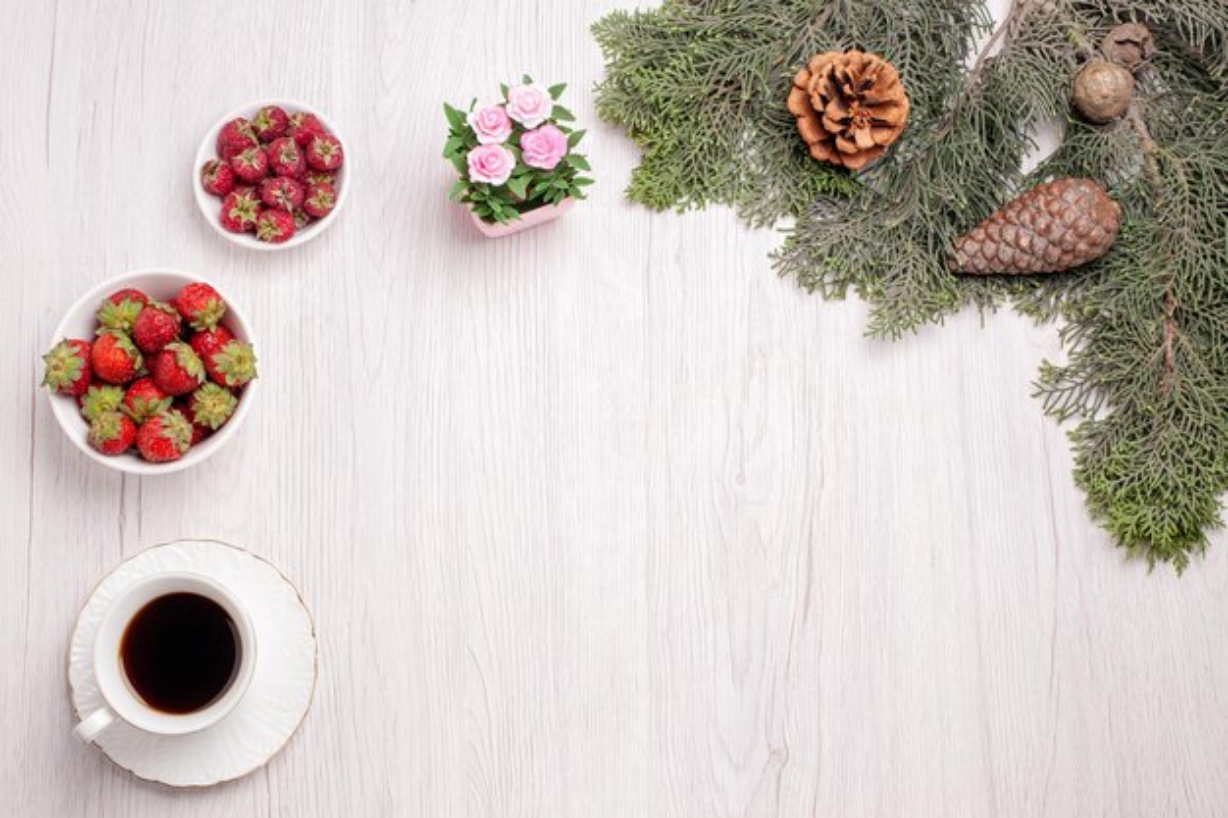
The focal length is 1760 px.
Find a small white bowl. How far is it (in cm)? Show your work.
Location: (85, 332)
Edge pixels: (132, 271), (159, 473)
Size in pixels = √((159 − 132)² + (473 − 271)²) = 204 px
Real size ≈ 11.9 cm
Distance from the camera = focal length × real size / size in pixels = 1760 × 11.9 / 204 = 102.7 cm
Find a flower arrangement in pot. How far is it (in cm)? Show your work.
Location: (516, 157)
Edge pixels: (509, 234), (524, 77)
Size in pixels = √((524 − 509)² + (234 − 77)²) = 158 px
Real size ≈ 9.3 cm
Distance from the camera = focal length × real size / size in pixels = 1760 × 9.3 / 158 = 103.6 cm
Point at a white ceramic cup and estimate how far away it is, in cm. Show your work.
Location: (120, 683)
Edge pixels: (83, 740), (228, 591)
Size in pixels = √((228 − 83)² + (740 − 591)²) = 208 px
Real size ≈ 11.8 cm
Distance from the camera = focal length × real size / size in pixels = 1760 × 11.8 / 208 = 99.8 cm
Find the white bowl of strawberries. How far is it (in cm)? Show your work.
Location: (152, 371)
Edge pixels: (53, 410), (250, 332)
Size in pixels = √((250 − 53)² + (410 − 332)²) = 212 px
Real size ≈ 12.3 cm
Distance from the camera = focal length × real size / size in pixels = 1760 × 12.3 / 212 = 102.1 cm
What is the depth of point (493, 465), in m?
1.099
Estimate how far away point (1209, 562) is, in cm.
112.2
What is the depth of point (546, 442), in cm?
110.2
